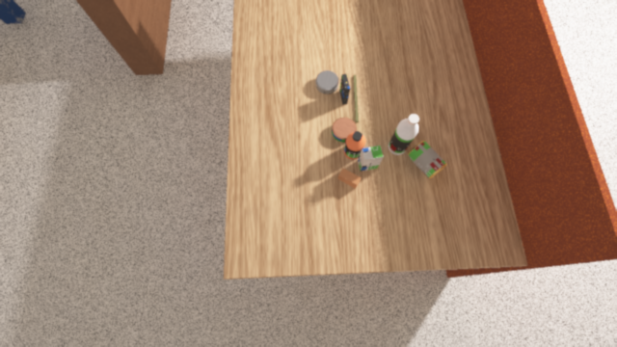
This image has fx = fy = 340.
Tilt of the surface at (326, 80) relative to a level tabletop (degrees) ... 0
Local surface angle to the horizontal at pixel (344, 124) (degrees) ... 0
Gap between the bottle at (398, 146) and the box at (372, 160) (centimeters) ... 6.1
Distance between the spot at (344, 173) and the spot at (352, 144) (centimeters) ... 10.2
